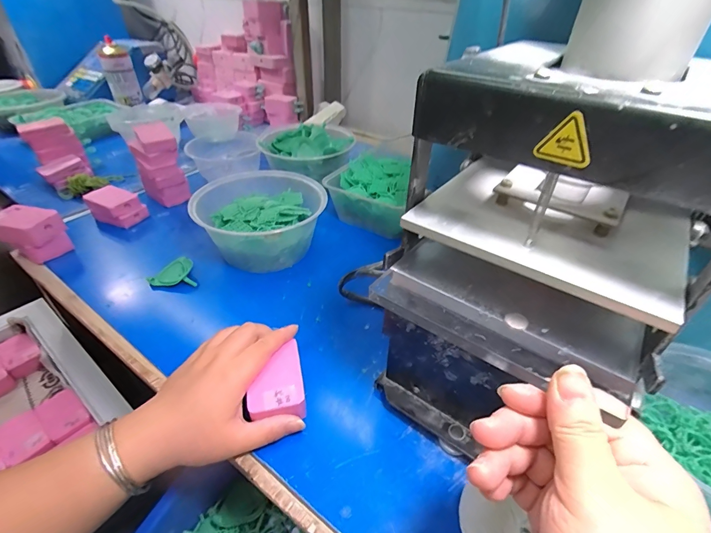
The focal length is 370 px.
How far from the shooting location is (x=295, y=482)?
10.80 inches

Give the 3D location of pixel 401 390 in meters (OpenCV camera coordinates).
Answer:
(0.040, 0.108, 0.320)

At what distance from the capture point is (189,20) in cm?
107.7

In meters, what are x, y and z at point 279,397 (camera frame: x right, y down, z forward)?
(-0.062, 0.106, 0.299)

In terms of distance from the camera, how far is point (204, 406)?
0.277m

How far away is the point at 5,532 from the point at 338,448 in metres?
0.230

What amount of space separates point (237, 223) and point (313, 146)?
20.9cm

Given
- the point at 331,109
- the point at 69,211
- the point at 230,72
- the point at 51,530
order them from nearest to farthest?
the point at 51,530 < the point at 69,211 < the point at 331,109 < the point at 230,72

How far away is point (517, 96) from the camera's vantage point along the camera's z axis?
5.96 inches

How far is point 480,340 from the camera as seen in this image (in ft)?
0.608

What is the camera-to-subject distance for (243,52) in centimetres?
95.0

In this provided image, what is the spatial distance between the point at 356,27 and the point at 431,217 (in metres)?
0.782

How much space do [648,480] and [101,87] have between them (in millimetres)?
1198

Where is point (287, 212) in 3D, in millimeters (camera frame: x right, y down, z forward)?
(-89, -70, 477)

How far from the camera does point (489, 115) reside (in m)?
0.162

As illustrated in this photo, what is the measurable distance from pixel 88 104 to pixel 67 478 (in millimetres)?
946

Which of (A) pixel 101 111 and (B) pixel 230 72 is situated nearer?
(A) pixel 101 111

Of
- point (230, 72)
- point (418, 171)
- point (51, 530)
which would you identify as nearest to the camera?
point (418, 171)

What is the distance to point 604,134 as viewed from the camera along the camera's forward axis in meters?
0.140

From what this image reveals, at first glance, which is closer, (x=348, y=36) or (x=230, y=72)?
(x=348, y=36)

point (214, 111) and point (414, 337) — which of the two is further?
point (214, 111)

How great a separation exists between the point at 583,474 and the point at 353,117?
36.26 inches

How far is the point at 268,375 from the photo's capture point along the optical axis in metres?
0.314
